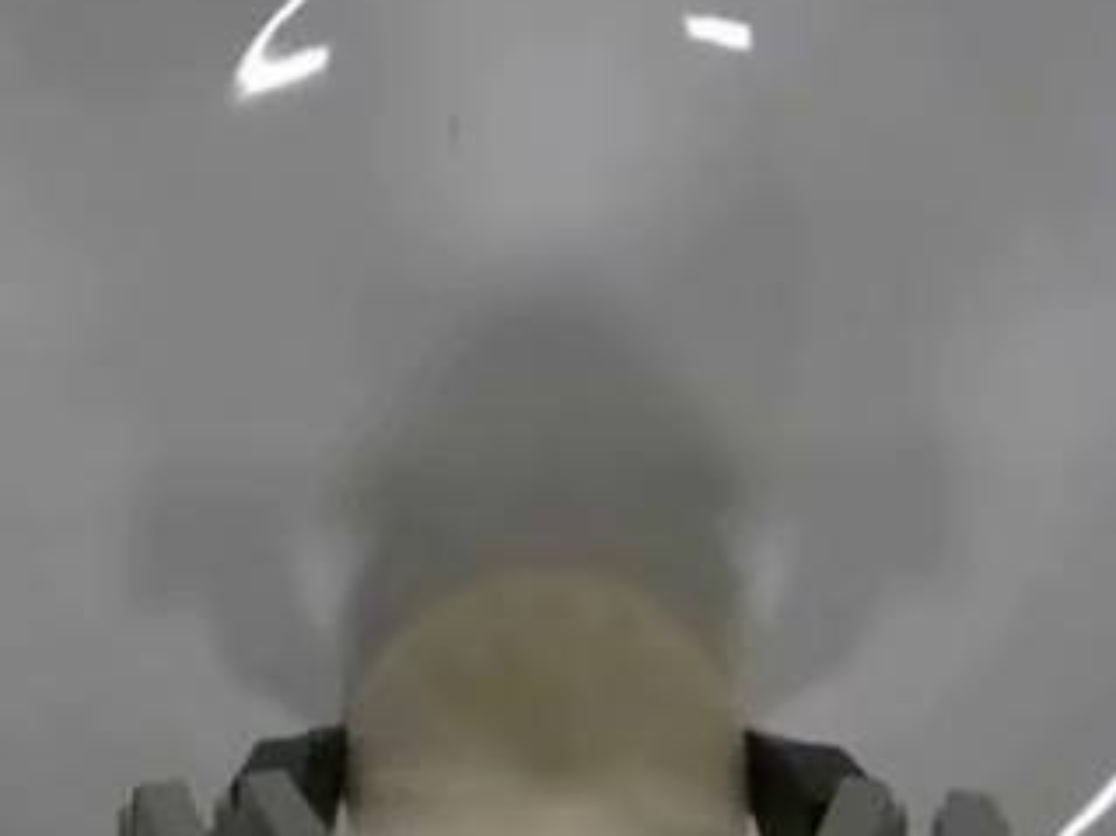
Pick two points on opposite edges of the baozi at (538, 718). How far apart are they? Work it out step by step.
Actual size ≈ 8.0 cm
Edges: (348, 718), (739, 718)
Size in the image = 739 - 348 = 391 px
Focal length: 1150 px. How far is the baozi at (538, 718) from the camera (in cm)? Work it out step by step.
Depth = focal length × actual size / size in the image = 1150 × 8.0 / 391 = 23.5 cm
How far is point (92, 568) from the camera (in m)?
0.23
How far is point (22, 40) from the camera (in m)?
0.23
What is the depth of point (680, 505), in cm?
24.6
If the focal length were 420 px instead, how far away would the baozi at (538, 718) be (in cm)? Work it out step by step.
Depth = focal length × actual size / size in the image = 420 × 8.0 / 391 = 8.6 cm
